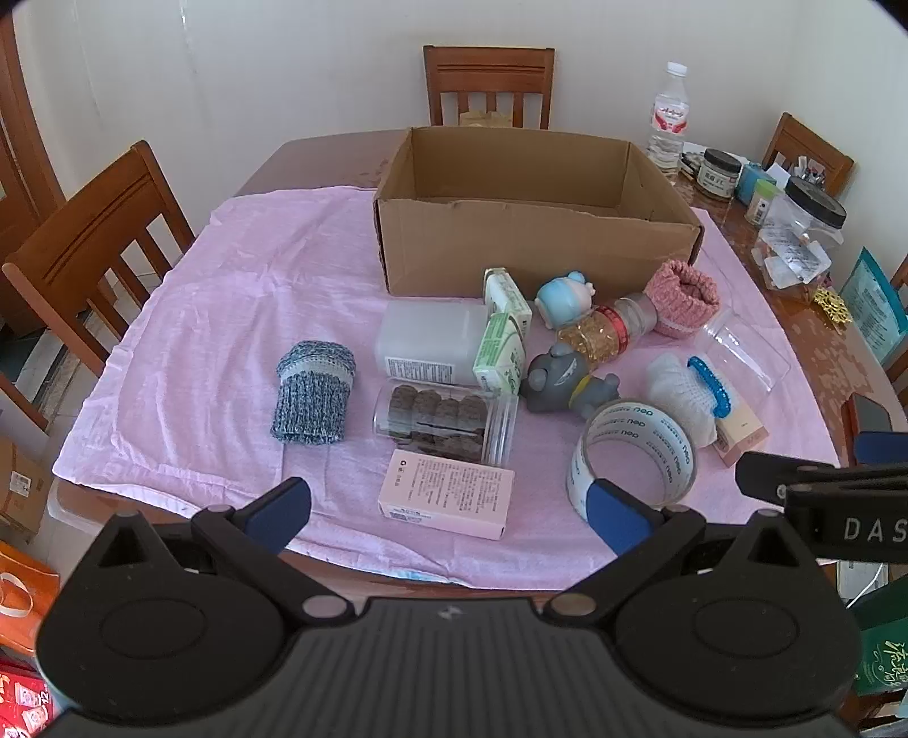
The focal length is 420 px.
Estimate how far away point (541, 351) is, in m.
0.354
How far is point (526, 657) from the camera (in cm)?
4.8
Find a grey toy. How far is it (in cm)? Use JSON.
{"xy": [562, 381], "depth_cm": 28.8}
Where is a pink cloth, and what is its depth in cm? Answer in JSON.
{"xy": [227, 341], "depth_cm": 36.5}
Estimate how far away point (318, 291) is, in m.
0.406
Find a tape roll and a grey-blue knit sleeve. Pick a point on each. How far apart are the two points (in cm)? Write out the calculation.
Tape roll: pixel (636, 460), depth ≈ 28.7 cm
Grey-blue knit sleeve: pixel (315, 398), depth ≈ 28.6 cm
Difference across the image ≈ 23.6 cm
Depth difference = 28.7 - 28.6 = 0.1 cm
Total distance = √(difference across the image² + depth difference²) = √(23.6² + 0.1²) = 23.6 cm
